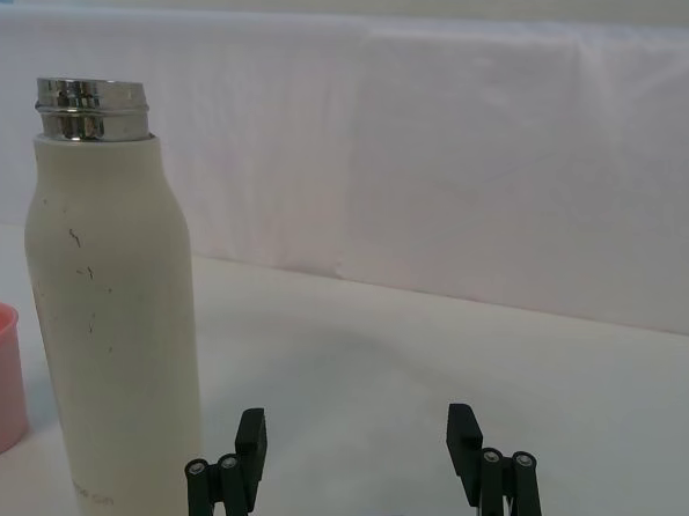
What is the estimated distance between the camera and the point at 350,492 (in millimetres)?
268

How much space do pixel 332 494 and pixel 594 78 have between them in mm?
418

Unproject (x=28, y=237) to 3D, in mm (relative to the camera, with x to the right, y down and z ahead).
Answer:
(-124, -8, 176)

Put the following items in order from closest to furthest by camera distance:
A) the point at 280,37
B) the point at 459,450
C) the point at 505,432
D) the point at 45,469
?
1. the point at 459,450
2. the point at 45,469
3. the point at 505,432
4. the point at 280,37

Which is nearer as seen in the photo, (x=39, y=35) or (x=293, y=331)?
(x=293, y=331)

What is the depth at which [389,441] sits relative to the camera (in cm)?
31.1

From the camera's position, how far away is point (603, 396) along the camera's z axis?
1.226 ft

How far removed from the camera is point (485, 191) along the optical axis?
48.8cm

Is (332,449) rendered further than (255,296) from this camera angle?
No

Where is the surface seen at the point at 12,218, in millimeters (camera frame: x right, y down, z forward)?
(-487, -59, 658)

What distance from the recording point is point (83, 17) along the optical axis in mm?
530

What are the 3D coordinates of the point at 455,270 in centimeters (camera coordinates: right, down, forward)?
(12.9, 1.4, 53.1)

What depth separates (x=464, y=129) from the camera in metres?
0.47

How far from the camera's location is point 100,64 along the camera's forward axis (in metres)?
0.54

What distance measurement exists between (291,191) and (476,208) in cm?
21.5

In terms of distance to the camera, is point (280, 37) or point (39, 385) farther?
point (280, 37)

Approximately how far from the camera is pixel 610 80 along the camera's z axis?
42.1 centimetres

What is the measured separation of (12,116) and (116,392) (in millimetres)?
572

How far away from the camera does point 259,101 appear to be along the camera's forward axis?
0.52m

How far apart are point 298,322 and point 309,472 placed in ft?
0.66

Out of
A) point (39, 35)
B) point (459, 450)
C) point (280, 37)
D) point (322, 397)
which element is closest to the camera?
point (459, 450)

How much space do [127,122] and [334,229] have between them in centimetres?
38.7

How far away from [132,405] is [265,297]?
31.9 centimetres
